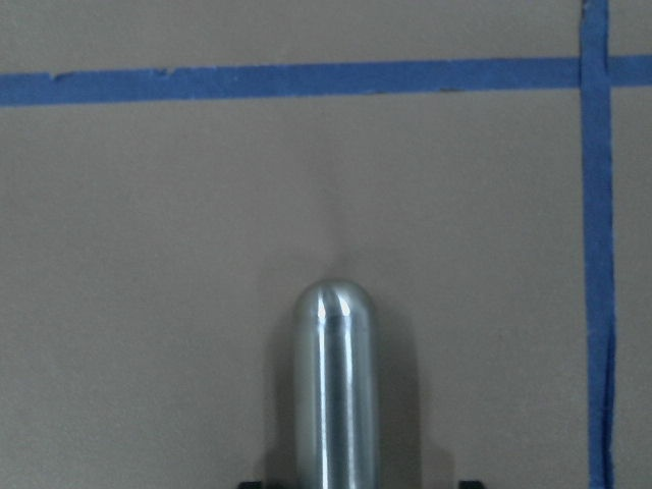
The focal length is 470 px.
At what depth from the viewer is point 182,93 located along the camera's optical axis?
0.14m

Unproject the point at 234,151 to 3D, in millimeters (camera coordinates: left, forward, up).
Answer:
(28, 145, 29)

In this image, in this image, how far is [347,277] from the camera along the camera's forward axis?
149mm

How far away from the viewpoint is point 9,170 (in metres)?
0.14

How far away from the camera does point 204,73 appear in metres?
0.14

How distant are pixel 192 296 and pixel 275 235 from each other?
0.03 metres

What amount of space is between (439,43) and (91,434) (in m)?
0.16

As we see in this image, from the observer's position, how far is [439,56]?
0.15 m

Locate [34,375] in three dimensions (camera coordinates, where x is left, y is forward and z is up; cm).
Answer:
(9.0, 14.6, -4.0)

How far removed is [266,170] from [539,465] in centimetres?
13.0

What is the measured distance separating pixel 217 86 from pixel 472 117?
0.260 feet

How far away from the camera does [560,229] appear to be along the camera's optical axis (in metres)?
0.15

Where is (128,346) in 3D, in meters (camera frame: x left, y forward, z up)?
(0.061, 0.147, -0.031)

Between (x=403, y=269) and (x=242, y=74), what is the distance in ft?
0.26

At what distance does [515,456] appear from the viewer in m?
0.15

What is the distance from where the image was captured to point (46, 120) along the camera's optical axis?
142 millimetres

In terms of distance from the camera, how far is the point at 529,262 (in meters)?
0.15

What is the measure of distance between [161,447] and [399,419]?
76 millimetres
